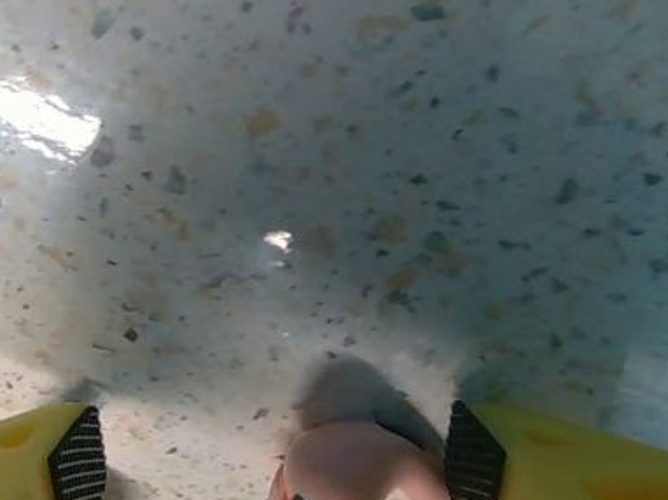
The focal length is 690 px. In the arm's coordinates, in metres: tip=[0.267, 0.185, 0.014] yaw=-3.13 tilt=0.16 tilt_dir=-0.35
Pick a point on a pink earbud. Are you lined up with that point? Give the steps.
Pink earbud: at (352, 488)
Spot straight below the gripper: (278, 410)
Offset right in the image ~ 0.011 m
Offset up in the image ~ -0.004 m
Image right, in the arm's axes = (cos(yaw), sin(yaw)) = (cos(-3.13), sin(-3.13)) = (-1.000, -0.012)
Image up, in the arm's axes = (-sin(yaw), cos(yaw)) = (0.012, -1.000)
Move = offset right * image right + offset up * image up = 0.011 * (-1.000, -0.012) + (-0.004) * (0.012, -1.000) = (-0.011, 0.004) m
Target = tip + move = (0.267, 0.185) + (-0.011, 0.004) = (0.256, 0.189) m
Length of the move = sqrt((-0.011)**2 + 0.004**2) = 0.012 m
Lined up (within 0.02 m)? 0.012 < 0.02, so yes
